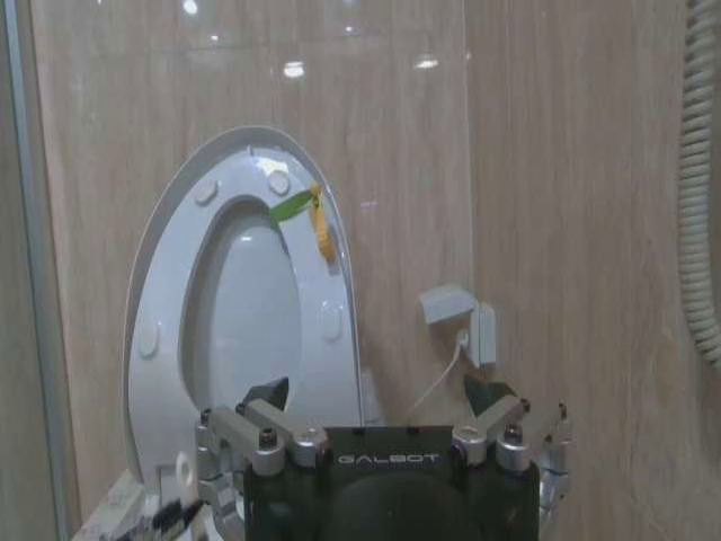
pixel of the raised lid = (242, 304)
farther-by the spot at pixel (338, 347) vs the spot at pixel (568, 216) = 7.8 cm
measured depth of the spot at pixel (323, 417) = 56.2 cm
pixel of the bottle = no bottle in this image
